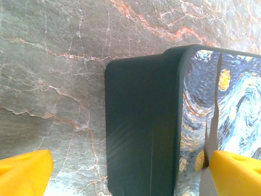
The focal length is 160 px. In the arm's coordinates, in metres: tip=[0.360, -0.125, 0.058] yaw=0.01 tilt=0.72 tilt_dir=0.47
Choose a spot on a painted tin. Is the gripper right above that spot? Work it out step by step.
Painted tin: pixel (142, 122)
Where the gripper would land: (95, 134)
Offset right in the picture ≈ 0.007 m
Offset up in the picture ≈ 0.020 m
Picture right, in the arm's axes = (cos(yaw), sin(yaw)) = (cos(0.01), sin(0.01)) = (1.000, 0.010)
Picture up, in the arm's axes = (-sin(yaw), cos(yaw)) = (-0.010, 1.000)
Move = offset right × picture right + offset up × picture up = 0.007 × (1.000, 0.010) + 0.020 × (-0.010, 1.000) = (0.007, 0.020) m
Target = tip + move = (0.360, -0.125) + (0.007, 0.020) = (0.367, -0.105) m
Distance to move = √(0.007² + 0.020²) = 0.021 m
Lined up (within 0.02 m)? 0.021 ≥ 0.02, so no
